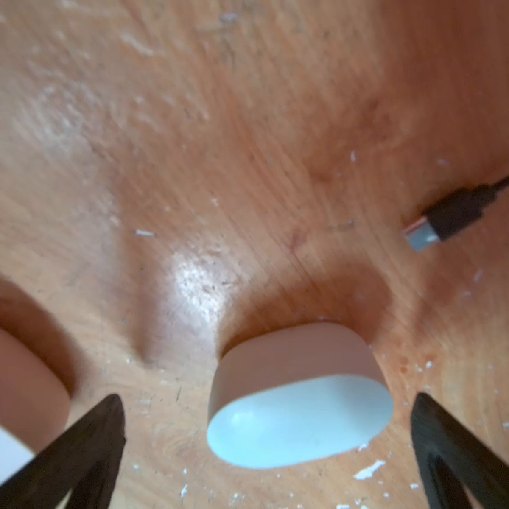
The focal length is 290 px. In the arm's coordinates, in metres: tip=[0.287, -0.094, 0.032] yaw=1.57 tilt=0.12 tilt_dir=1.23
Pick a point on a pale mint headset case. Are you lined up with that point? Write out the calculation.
Pale mint headset case: pixel (298, 409)
Where the gripper would land: (265, 407)
Offset right in the picture ≈ 0.009 m
Offset up in the picture ≈ 0.011 m
Picture right, in the arm's axes = (cos(yaw), sin(yaw)) = (cos(1.57), sin(1.57)) = (0.001, 1.000)
Picture up, in the arm's axes = (-sin(yaw), cos(yaw)) = (-1.000, 0.001)
Move = offset right × picture right + offset up × picture up = 0.009 × (0.001, 1.000) + 0.011 × (-1.000, 0.001) = (-0.011, 0.009) m
Goal = tip + move = (0.287, -0.094) + (-0.011, 0.009) = (0.276, -0.085) m
Length of the move = √((-0.011)² + 0.009²) = 0.014 m
Lined up (within 0.02 m)? 0.014 < 0.02, so yes
